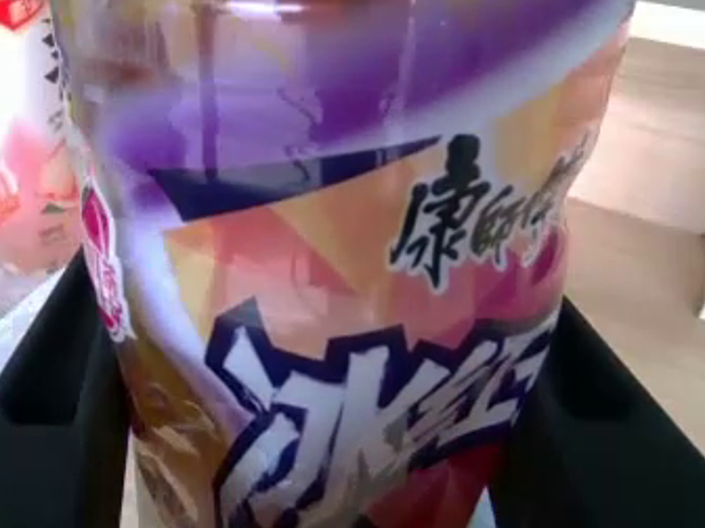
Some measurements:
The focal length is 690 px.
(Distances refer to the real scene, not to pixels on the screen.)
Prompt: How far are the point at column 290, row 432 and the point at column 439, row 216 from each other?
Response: 29 mm

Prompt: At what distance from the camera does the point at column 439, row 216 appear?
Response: 66 mm

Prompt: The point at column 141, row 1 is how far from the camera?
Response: 56 mm

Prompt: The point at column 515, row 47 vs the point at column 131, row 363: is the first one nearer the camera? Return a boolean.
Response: True

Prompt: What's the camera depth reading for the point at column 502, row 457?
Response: 94 mm

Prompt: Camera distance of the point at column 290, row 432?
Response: 75 mm

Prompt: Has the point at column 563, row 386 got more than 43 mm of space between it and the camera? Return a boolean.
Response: True

